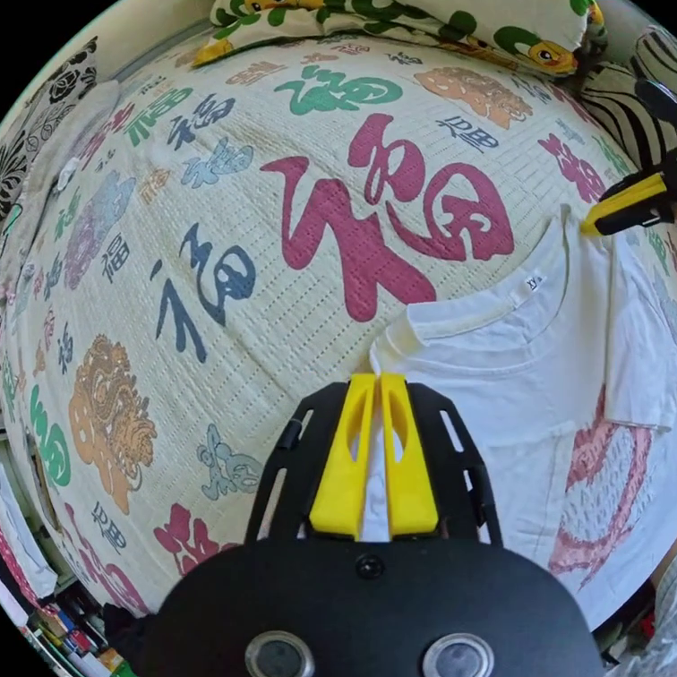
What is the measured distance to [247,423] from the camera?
0.175m

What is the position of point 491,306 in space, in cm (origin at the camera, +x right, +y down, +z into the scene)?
(11.6, -2.7, 17.0)

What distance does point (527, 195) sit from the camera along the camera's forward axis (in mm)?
185

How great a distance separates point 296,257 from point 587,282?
0.277 meters

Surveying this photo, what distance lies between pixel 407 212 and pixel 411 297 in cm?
7.3

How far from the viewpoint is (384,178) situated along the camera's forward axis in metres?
0.190

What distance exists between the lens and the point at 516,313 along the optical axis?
0.168 meters

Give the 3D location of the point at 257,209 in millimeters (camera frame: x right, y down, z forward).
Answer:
(-70, -108, 194)

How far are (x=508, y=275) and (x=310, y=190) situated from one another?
0.580 ft

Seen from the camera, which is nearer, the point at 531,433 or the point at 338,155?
the point at 531,433

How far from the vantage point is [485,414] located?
160 mm

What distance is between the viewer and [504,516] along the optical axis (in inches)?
5.72

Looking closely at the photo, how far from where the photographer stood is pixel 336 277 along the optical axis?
0.181 meters

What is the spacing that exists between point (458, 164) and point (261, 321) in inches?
8.85

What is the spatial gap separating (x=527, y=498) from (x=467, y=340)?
15.2 cm

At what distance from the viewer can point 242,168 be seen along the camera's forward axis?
202 mm

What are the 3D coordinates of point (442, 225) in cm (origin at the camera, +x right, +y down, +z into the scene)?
(8.0, -9.3, 18.1)

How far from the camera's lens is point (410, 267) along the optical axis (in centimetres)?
17.8

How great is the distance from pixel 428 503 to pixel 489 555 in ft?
0.074

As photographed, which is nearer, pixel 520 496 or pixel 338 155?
pixel 520 496
